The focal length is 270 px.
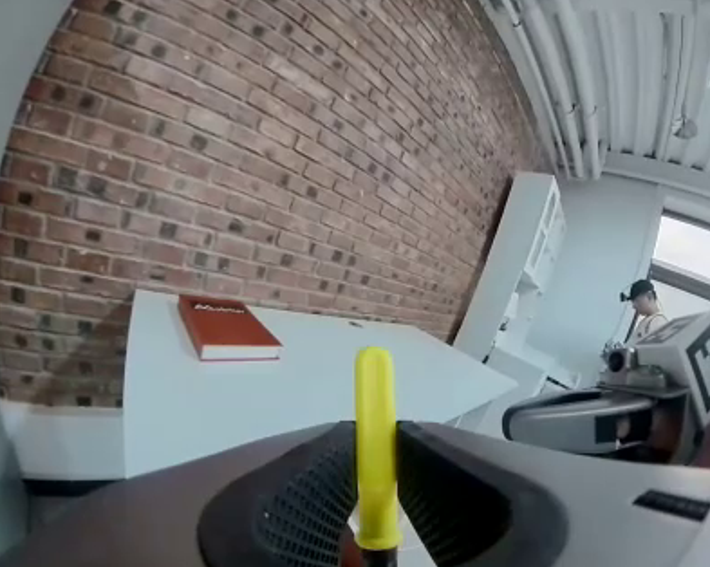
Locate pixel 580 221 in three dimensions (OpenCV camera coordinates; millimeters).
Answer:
(2221, -630, 2176)

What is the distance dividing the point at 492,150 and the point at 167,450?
1883 millimetres

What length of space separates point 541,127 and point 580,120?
34.6cm

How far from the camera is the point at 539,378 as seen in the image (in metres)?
1.34

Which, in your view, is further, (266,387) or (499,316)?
(499,316)

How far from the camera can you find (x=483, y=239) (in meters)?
1.69

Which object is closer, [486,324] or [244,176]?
[244,176]

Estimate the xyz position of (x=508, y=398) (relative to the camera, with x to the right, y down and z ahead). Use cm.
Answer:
(92.1, 69.7, 143.1)

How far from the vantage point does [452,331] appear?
1817 mm

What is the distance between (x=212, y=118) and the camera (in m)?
0.61

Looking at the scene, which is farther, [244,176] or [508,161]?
[508,161]

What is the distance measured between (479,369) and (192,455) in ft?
3.40

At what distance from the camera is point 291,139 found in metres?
0.76

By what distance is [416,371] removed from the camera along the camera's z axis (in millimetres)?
797

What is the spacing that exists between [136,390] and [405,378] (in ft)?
2.00

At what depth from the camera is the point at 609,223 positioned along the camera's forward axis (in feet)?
6.53

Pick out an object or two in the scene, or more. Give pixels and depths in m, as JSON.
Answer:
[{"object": "yellow-handled screwdriver", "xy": [374, 437], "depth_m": 0.105}]

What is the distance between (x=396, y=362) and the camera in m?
0.81
